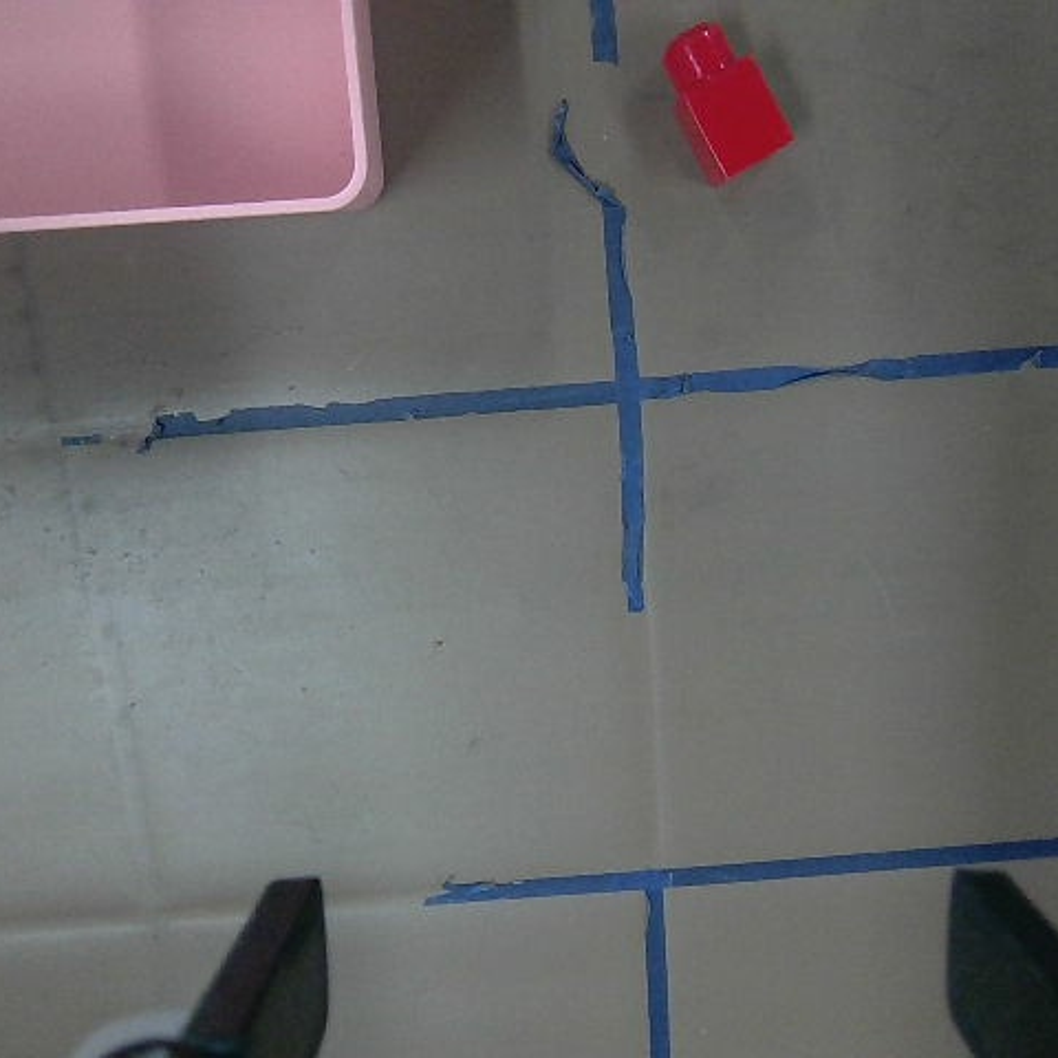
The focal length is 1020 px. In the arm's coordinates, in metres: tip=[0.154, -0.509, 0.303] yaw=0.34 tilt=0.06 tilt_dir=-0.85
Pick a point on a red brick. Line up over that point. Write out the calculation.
Red brick: pixel (728, 102)
Spot straight below the gripper: (573, 555)
Gap right in the picture ≈ 0.062 m
Gap up in the picture ≈ 0.184 m
Picture right, in the arm's axes = (cos(yaw), sin(yaw)) = (cos(0.34), sin(0.34)) = (0.943, 0.333)
Picture up, in the arm's axes = (-sin(yaw), cos(yaw)) = (-0.333, 0.943)
Move = gap right · picture right + gap up · picture up = 0.062 · (0.943, 0.333) + 0.184 · (-0.333, 0.943) = (-0.003, 0.194) m
New position = tip + move = (0.154, -0.509) + (-0.003, 0.194) = (0.151, -0.315) m
Length of the move = √((-0.003)² + 0.194²) = 0.194 m
Lined up before the move (within 0.02 m)? 0.194 ≥ 0.02, so no
